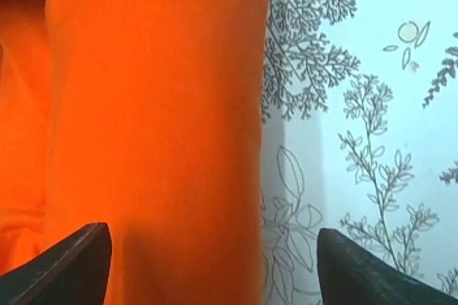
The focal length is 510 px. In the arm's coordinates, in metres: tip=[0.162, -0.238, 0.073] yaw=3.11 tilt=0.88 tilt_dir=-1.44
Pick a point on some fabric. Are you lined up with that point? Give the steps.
Fabric: at (120, 60)
Spot straight below the gripper: (218, 234)
Error right in the picture ≈ -0.032 m
Error up in the picture ≈ 0.055 m
Picture right, in the arm's axes = (cos(yaw), sin(yaw)) = (cos(3.11), sin(3.11)) = (-1.000, 0.032)
Picture up, in the arm's axes = (-sin(yaw), cos(yaw)) = (-0.032, -1.000)
Move = error right × picture right + error up × picture up = -0.032 × (-1.000, 0.032) + 0.055 × (-0.032, -1.000) = (0.030, -0.056) m
New position = tip + move = (0.162, -0.238) + (0.030, -0.056) = (0.192, -0.294) m
Distance to move = √(0.030² + (-0.056)²) = 0.064 m
Lined up (within 0.02 m)? 0.064 ≥ 0.02, so no
